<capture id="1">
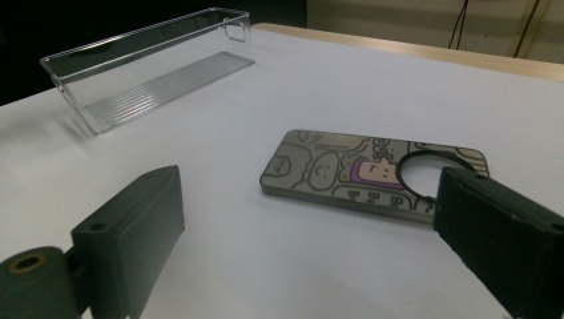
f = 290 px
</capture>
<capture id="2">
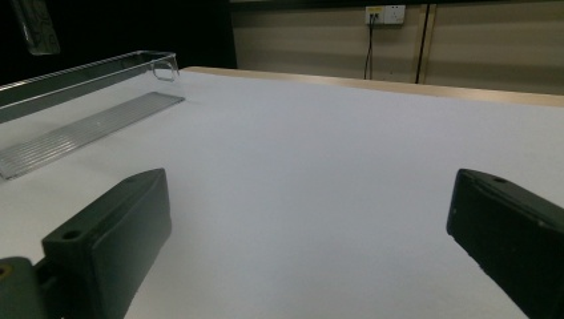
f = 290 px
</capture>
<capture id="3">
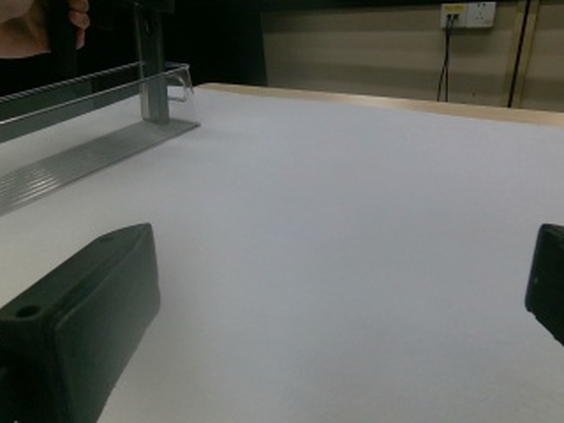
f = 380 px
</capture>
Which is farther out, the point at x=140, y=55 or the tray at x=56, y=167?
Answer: point at x=140, y=55
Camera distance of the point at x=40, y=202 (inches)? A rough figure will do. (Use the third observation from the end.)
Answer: 10
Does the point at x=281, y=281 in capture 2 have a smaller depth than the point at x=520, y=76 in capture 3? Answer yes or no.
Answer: yes
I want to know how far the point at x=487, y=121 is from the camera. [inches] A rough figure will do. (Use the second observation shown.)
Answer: 13
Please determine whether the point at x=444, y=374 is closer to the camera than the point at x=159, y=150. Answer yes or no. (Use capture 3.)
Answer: yes
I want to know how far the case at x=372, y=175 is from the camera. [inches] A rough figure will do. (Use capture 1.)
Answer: 9
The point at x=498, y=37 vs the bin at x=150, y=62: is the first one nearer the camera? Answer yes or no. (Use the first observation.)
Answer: no
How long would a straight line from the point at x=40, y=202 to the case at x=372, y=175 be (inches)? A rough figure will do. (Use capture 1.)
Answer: 11
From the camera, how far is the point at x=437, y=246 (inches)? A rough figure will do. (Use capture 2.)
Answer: 7
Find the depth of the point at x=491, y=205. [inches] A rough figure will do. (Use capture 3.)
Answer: 10
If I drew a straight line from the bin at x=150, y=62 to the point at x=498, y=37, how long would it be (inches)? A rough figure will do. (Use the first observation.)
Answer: 56
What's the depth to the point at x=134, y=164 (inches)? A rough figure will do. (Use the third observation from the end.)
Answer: 11
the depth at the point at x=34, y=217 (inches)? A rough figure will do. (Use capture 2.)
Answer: 10
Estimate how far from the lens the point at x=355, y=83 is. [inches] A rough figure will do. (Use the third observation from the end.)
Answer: 14
